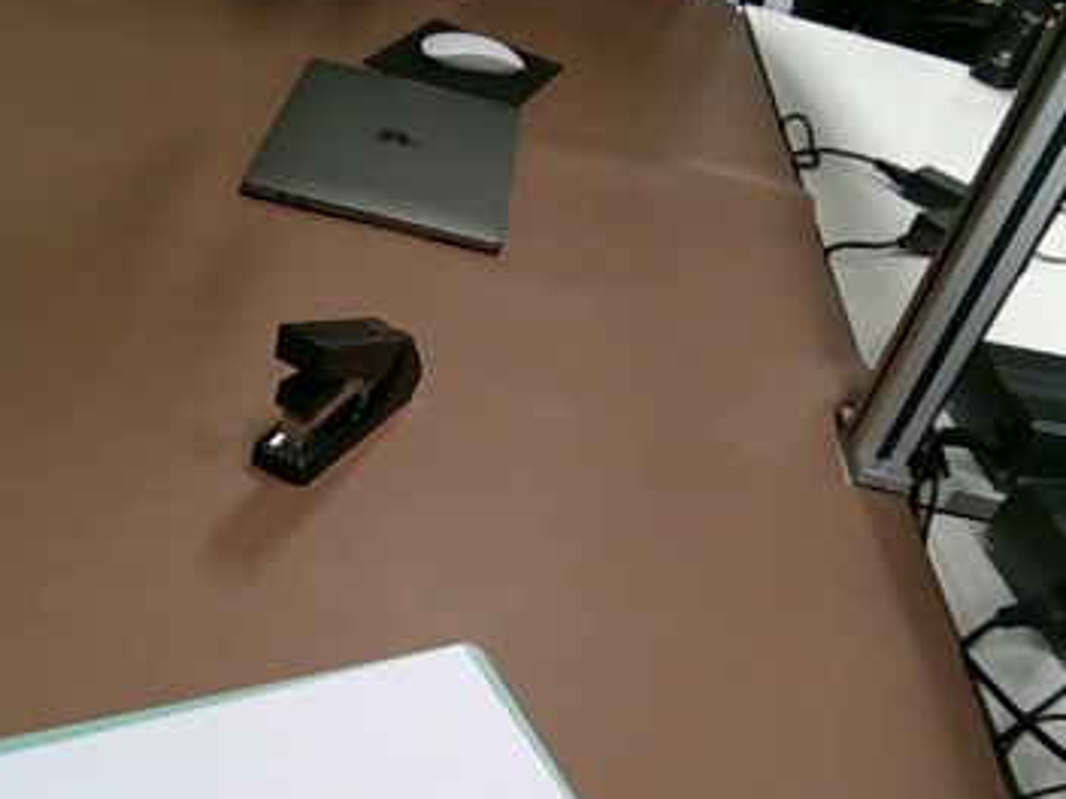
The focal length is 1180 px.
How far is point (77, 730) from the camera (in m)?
0.51
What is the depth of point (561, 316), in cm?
88.5
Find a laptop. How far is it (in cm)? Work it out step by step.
Pixel: (370, 146)
Edge pixels: (272, 123), (511, 180)
Size in the image = √((511 − 272)² + (180 − 123)²) = 246 px
True size ≈ 21.2 cm
Distance = focal length × true size ÷ size in the image = 1180 × 21.2 ÷ 246 = 101.7 cm
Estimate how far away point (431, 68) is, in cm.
122.6
